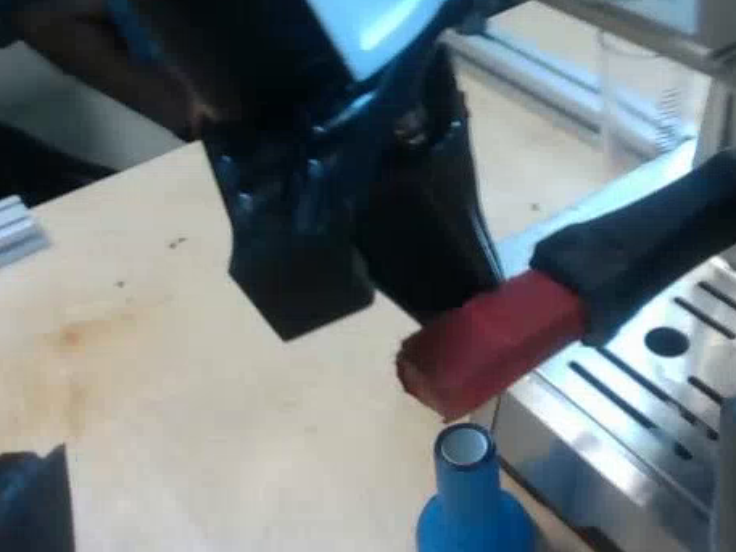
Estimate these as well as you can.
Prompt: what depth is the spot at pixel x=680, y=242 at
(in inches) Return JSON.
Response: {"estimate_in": 10.6}

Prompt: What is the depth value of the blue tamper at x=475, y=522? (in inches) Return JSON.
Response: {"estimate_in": 15.7}

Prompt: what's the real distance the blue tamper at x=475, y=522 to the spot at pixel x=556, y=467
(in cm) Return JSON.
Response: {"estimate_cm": 4.3}

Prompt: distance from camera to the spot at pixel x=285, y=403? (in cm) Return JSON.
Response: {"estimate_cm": 51.0}

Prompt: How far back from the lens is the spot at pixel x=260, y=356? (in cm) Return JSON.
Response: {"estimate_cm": 53.8}

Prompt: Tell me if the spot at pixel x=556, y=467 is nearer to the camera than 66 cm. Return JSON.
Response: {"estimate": true}

